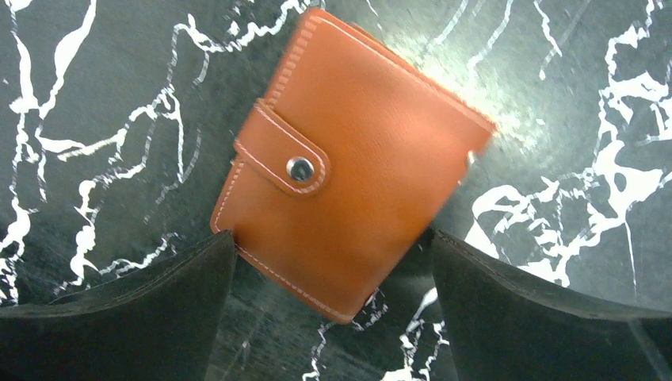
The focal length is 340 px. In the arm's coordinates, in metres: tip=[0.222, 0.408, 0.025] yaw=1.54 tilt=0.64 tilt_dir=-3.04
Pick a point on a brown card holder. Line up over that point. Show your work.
Brown card holder: at (357, 138)
Going straight down, the gripper lands at: (332, 238)
Offset right in the picture: about 0.012 m
Offset up in the picture: about 0.043 m
Picture right, in the arm's axes = (cos(yaw), sin(yaw)) = (cos(1.54), sin(1.54)) = (0.031, 1.000)
Picture up, in the arm's axes = (-sin(yaw), cos(yaw)) = (-1.000, 0.031)
Move = offset right * picture right + offset up * picture up = 0.012 * (0.031, 1.000) + 0.043 * (-1.000, 0.031) = (-0.043, 0.013) m
Target = tip + move = (0.222, 0.408) + (-0.043, 0.013) = (0.179, 0.421) m
Length of the move = sqrt((-0.043)^2 + 0.013^2) = 0.045 m
Lined up already (within 0.02 m)? 0.045 >= 0.02, so no
